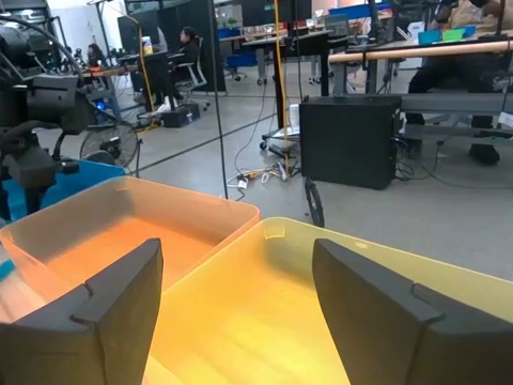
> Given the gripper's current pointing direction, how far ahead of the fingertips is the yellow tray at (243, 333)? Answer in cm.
Close to 14.1 cm.
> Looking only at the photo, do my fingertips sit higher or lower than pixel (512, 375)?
The fingertips are higher in the photo.
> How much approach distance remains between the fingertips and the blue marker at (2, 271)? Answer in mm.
277 mm from the fingertips.
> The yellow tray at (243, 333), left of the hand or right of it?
From what I can see, right.
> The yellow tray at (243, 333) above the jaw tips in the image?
No.
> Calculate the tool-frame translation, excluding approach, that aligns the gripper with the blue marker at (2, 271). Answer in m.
Move the gripper 0.270 m left and 0.187 m down.
